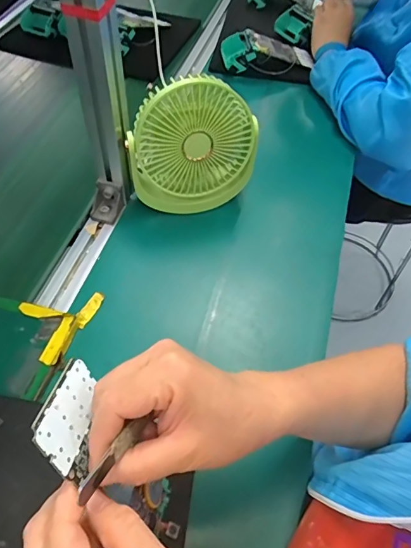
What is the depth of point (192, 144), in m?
0.512
